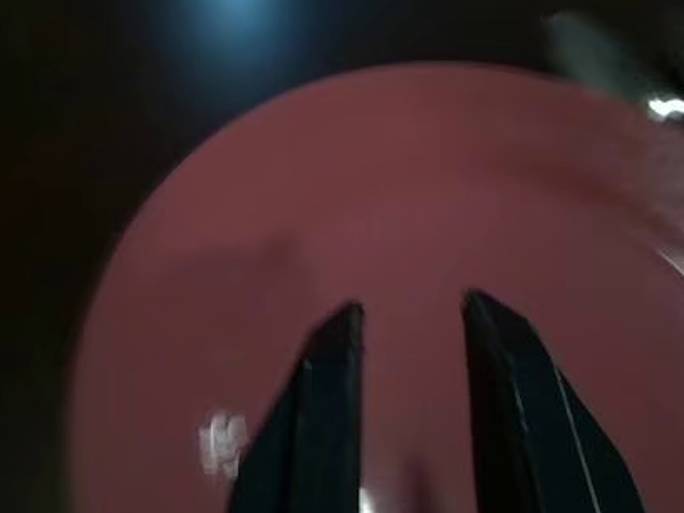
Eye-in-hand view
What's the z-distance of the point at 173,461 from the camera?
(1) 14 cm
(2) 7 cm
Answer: (1)
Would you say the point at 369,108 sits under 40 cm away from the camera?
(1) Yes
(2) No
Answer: (1)
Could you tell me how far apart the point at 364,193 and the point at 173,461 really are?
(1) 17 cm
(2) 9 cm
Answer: (2)
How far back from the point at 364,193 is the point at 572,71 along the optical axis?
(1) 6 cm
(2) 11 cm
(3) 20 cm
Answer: (1)
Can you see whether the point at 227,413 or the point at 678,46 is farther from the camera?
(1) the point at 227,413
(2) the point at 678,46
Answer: (2)
